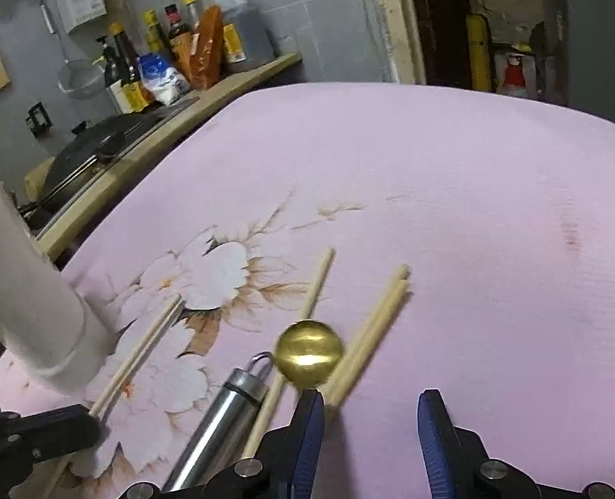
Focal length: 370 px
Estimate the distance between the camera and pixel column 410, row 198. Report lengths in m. Around 0.209 m
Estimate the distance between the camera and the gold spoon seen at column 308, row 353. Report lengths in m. Around 0.140 m
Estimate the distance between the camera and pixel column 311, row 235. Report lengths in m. Around 0.211 m
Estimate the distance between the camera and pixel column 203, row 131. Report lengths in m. Around 0.417 m
